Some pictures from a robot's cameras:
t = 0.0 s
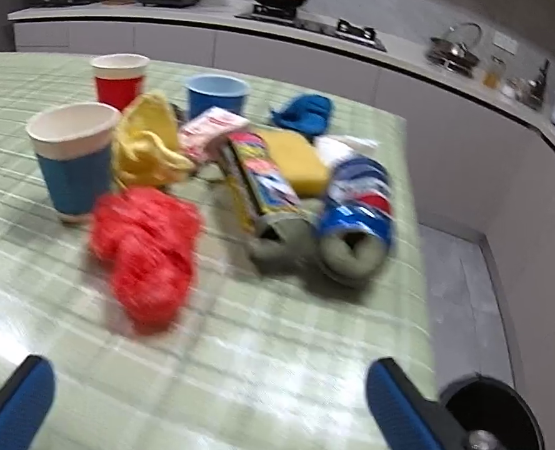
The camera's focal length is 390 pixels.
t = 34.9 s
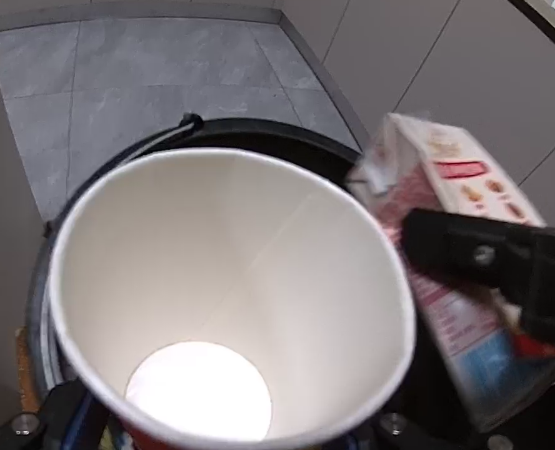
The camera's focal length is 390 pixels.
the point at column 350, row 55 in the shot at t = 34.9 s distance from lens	126.5 cm
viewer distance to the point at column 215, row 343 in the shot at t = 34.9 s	13.2 cm
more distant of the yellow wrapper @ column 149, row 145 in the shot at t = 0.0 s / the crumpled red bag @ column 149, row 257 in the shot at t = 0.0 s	the yellow wrapper
